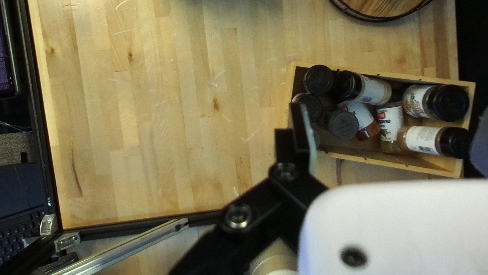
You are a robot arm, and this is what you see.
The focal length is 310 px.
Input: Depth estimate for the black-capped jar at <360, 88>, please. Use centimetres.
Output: Depth: 47.0cm.
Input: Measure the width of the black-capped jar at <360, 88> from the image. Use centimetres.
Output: I'd put it at 4.2cm.
